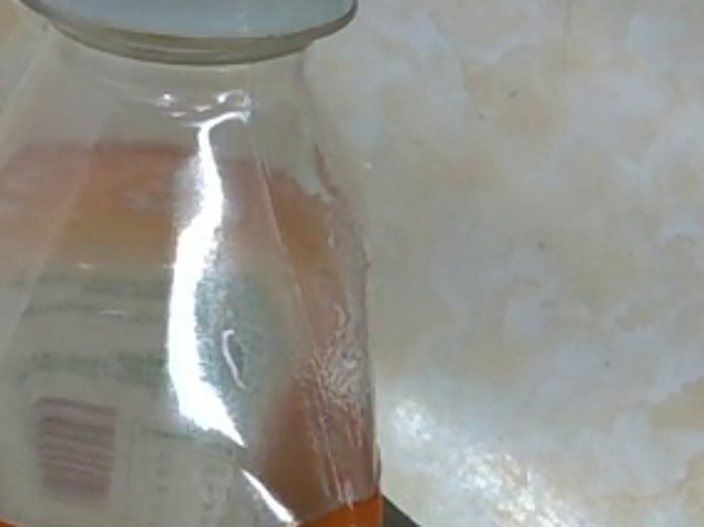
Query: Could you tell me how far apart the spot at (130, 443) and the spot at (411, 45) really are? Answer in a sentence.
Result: Between the spot at (130, 443) and the spot at (411, 45), the distance is 10.7 inches.
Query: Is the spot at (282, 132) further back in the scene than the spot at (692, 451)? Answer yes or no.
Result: No
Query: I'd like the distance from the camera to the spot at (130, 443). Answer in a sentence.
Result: The camera's distance to the spot at (130, 443) comes out to 3.4 inches.
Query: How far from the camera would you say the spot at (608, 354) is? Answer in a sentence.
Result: The range from the camera to the spot at (608, 354) is 13.1 inches.
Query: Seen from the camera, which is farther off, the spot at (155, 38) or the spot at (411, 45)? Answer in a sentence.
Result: Seen from the camera, of the spot at (155, 38) and the spot at (411, 45) the further one is the spot at (411, 45).
